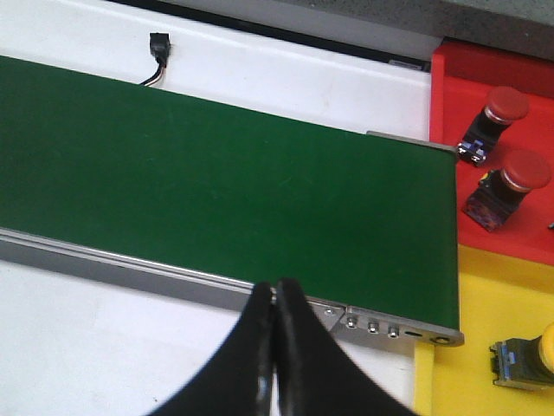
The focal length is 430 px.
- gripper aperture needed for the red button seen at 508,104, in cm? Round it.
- Roughly 4 cm.
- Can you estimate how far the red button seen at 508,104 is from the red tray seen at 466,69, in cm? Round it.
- Roughly 13 cm.
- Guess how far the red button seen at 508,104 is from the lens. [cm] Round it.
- Roughly 38 cm.
